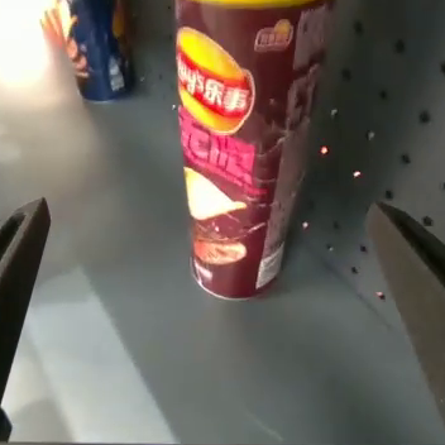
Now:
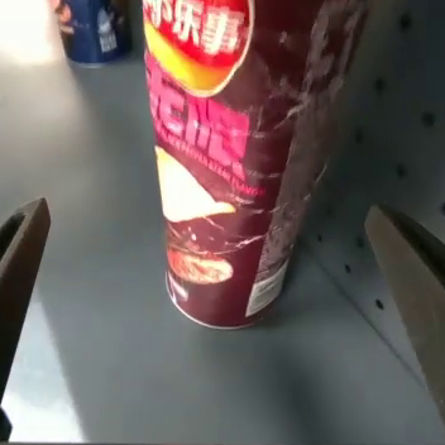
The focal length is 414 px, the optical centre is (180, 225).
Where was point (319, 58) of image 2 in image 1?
[293, 109]
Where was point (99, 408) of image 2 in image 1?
[152, 367]
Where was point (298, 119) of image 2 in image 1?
[284, 145]
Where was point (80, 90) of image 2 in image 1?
[97, 123]
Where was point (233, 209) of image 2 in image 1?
[245, 205]
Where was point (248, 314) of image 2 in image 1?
[258, 286]
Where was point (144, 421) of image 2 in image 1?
[188, 372]
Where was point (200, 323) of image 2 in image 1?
[220, 296]
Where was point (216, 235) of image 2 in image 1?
[234, 225]
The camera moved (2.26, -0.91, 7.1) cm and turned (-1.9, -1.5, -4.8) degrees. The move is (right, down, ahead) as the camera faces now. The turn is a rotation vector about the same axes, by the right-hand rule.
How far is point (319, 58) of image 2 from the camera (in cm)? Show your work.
Same point in image 1: (293, 109)
Lens distortion: small
Without the rotation = (293, 109) rotated by (1.9, 1.5, 4.8) degrees = (316, 104)
Shift in y = 104 - 58 = 46 px
Pixels from centre = 104 - 225 = -121 px
Depth = (focal length × move down - pixels from centre × move ahead) / shift = (414 × (-0.91) - (-121) × 7.1) / 46 = (-376.74 - (-859.1)) / 46 = 482.36 / 46 = 10.5 cm
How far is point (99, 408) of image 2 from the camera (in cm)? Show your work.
Same point in image 1: (152, 367)
Lens distortion: small
Without the rotation = (152, 367) rotated by (1.9, 1.5, 4.8) degrees = (152, 349)
Shift in y = 349 - 408 = -59 px
Pixels from centre = 349 - 225 = 124 px
Depth = (focal length × move down - pixels from centre × move ahead) / shift = (414 × (-0.91) - 124 × 7.1) / (-59) = (-376.74 - 880.4) / (-59) = -1257.14 / (-59) = 21.3 cm
